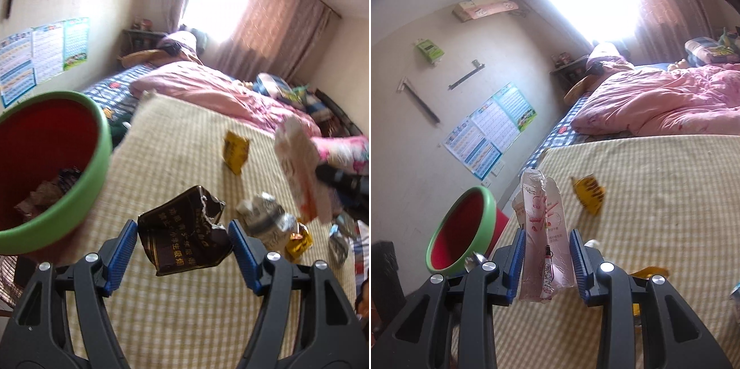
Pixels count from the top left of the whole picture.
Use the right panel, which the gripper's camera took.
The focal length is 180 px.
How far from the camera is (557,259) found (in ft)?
0.351

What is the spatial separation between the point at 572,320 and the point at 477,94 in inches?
79.26

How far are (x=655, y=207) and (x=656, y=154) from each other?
4.28 inches

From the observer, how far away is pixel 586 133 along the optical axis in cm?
103.0

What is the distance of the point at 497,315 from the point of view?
206mm

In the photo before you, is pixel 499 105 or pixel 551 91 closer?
pixel 499 105

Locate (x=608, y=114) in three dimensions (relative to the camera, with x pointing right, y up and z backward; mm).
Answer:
(282, 367, -839)

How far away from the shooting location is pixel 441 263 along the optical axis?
346 mm

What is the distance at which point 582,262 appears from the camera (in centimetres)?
8.3

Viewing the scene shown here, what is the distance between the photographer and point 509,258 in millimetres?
85

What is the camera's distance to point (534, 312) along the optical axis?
0.190 meters

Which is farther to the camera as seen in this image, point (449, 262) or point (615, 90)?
point (615, 90)

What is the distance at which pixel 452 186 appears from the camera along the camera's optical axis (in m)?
1.467

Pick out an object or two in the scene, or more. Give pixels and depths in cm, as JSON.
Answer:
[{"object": "yellow packet", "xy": [589, 195], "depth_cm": 25.0}]

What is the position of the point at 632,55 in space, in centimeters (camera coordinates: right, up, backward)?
(113.6, 188.3, -183.5)

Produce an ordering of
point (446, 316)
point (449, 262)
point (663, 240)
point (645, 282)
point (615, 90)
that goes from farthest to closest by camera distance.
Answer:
point (615, 90), point (449, 262), point (663, 240), point (645, 282), point (446, 316)

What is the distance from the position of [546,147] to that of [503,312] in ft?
3.568

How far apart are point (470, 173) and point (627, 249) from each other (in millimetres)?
1704
